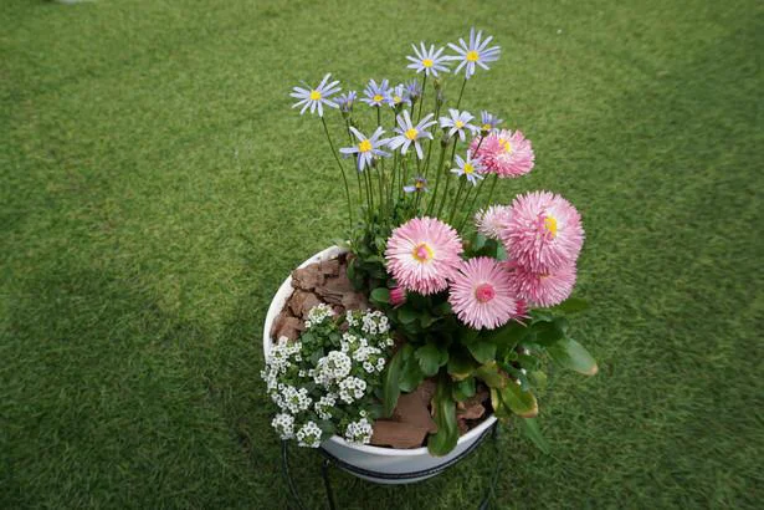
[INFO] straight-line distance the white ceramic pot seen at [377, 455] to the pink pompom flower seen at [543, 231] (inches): 9
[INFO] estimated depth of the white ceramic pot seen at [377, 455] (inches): 20
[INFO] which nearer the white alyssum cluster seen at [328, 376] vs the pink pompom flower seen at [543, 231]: pink pompom flower
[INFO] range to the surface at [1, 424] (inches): 27
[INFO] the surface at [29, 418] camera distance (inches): 28
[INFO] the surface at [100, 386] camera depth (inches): 29
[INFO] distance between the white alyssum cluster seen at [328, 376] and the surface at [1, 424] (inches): 16
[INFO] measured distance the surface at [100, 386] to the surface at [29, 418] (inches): 3
